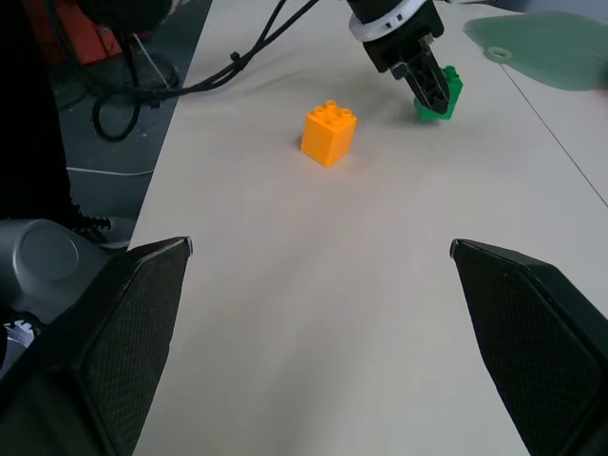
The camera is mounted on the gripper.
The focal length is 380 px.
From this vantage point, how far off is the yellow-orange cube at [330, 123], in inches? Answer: 11.6 inches or so.
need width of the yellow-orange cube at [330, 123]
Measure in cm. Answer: Somewhere near 4.0 centimetres.
